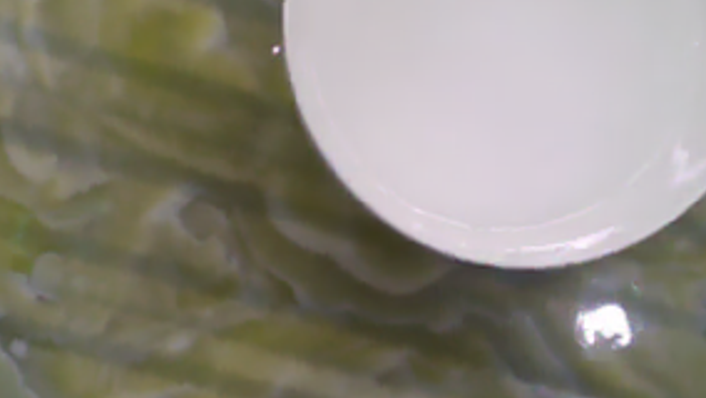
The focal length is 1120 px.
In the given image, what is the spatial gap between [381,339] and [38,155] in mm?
167

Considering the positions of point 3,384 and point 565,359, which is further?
point 565,359

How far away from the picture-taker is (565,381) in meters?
0.503

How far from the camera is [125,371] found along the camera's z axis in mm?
475

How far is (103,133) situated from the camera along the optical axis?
0.474 meters

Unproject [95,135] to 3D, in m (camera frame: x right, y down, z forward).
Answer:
(-0.109, -0.027, 0.473)

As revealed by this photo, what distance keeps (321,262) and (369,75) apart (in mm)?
85

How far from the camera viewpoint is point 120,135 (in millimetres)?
475

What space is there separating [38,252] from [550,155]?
21.9 cm

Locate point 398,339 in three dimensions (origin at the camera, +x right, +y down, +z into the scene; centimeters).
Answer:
(2.0, 6.2, 49.2)

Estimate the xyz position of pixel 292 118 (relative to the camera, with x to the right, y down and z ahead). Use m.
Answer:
(-0.026, -0.035, 0.486)

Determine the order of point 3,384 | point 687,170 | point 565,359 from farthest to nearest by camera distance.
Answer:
point 565,359 > point 3,384 > point 687,170

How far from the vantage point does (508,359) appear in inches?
19.65

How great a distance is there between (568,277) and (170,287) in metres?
0.176

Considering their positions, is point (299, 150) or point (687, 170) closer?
point (687, 170)

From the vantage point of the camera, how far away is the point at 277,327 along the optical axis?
0.484 metres

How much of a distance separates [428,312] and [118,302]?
13.5 cm

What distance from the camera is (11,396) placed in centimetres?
46.8

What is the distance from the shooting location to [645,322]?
50.8 centimetres

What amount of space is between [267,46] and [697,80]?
0.177 metres

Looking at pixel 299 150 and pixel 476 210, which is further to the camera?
pixel 299 150

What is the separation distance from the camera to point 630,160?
460 millimetres

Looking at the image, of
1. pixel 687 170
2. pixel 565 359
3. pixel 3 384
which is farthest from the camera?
pixel 565 359
